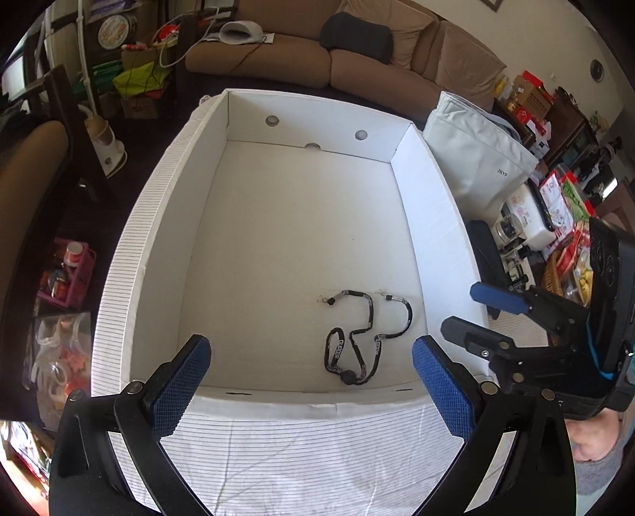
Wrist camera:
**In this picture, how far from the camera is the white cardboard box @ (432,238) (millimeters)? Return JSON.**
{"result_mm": 294}

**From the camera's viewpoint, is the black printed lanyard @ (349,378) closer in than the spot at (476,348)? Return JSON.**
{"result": false}

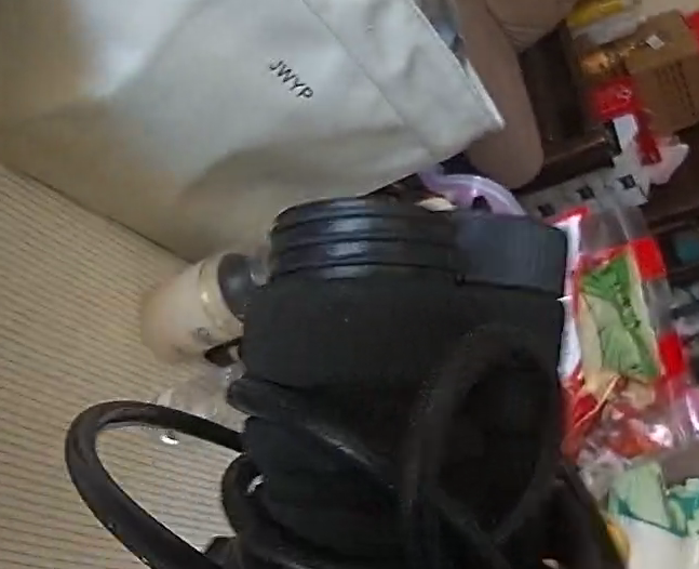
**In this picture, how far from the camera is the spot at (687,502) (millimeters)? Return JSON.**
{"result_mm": 1428}

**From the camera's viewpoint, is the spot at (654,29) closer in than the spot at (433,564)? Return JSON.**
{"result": false}

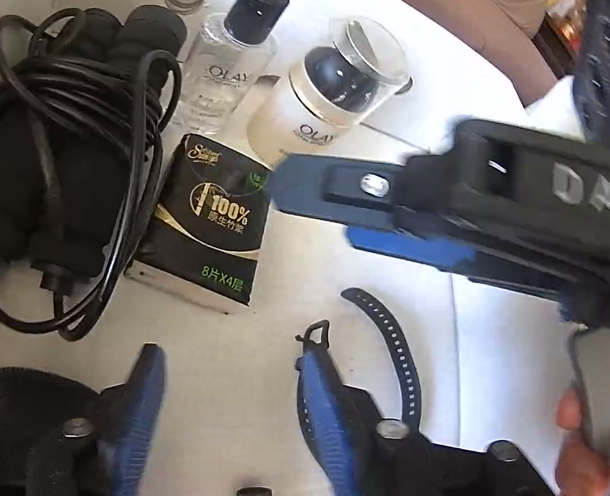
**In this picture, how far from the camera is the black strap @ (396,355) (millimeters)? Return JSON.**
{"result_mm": 219}

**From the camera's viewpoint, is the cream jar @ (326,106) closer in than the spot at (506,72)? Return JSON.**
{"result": true}

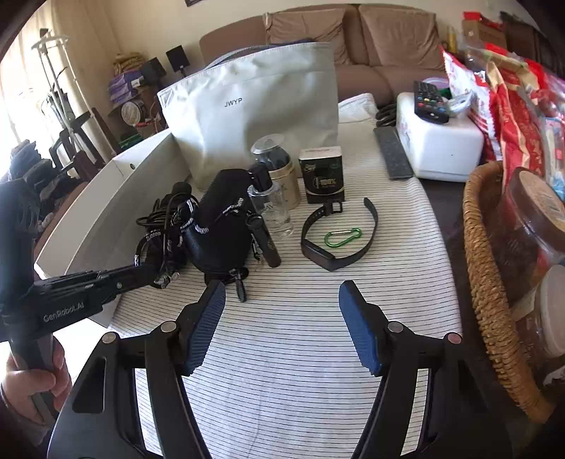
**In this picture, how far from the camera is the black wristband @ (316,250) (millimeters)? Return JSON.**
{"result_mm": 221}

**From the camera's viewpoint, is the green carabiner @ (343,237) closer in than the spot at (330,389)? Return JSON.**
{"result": false}

